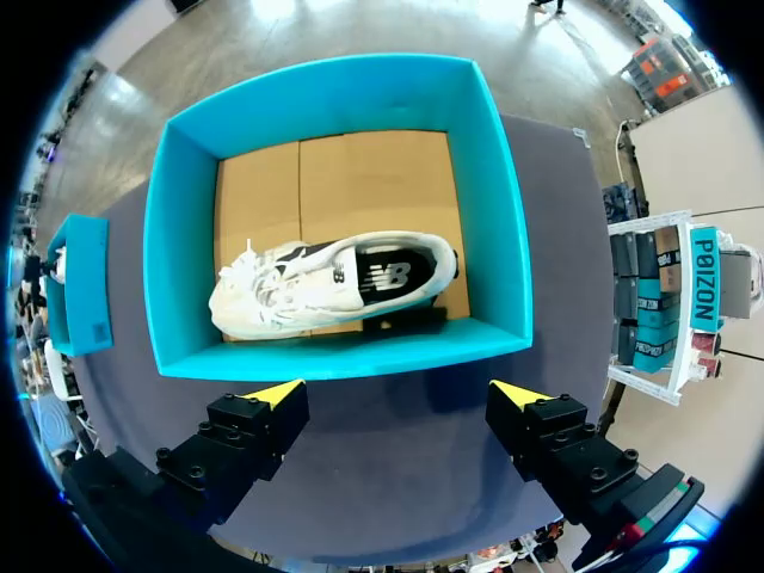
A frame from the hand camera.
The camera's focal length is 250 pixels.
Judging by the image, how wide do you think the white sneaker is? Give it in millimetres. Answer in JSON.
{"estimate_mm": 71}
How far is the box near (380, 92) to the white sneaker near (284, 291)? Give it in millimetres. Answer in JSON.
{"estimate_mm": 245}
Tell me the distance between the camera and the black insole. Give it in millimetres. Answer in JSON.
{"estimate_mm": 267}
